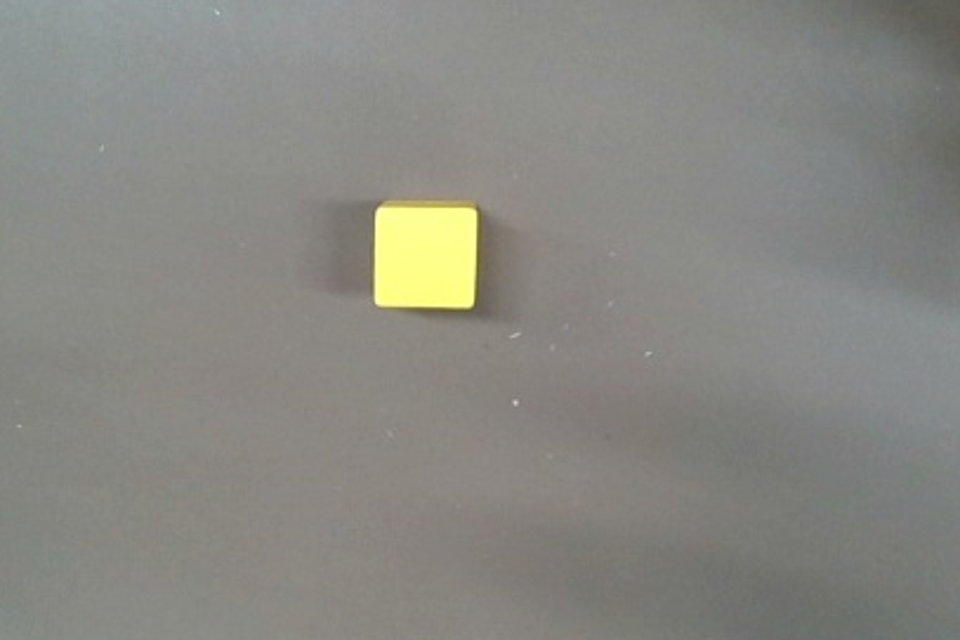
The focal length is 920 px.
The real width of the yellow block at <423, 239> is roughly 4.9 cm.
The camera depth at the yellow block at <423, 239> is 45.2 cm.
